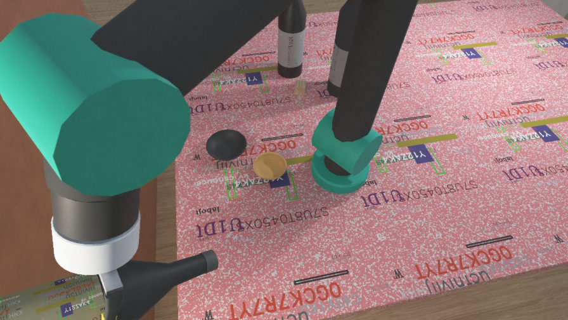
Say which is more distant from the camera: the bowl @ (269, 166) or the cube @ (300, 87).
The cube.

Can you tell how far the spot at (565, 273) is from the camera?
1.445m.

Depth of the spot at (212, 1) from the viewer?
0.252m.

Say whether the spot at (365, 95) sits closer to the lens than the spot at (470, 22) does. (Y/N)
Y.

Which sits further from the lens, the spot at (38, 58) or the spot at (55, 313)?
The spot at (55, 313).

